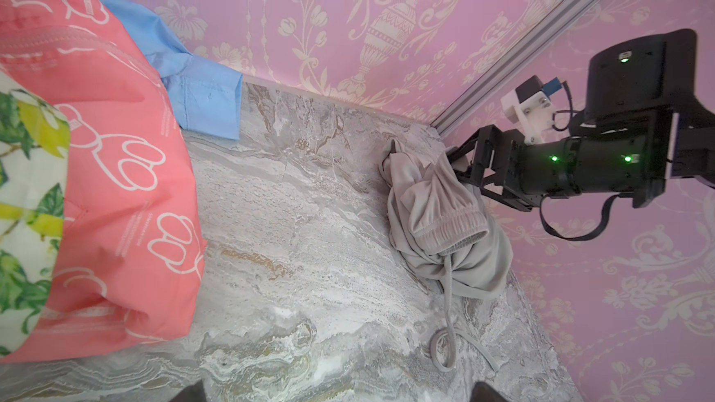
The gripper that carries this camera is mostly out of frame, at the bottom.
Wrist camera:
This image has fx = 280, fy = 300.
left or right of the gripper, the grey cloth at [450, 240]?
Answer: Looks like right.
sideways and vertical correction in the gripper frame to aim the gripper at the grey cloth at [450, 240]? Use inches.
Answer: Shift 5.8 inches to the right and 2.7 inches down.
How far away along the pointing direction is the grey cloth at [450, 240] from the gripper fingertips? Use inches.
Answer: 9.7 inches from the fingertips.
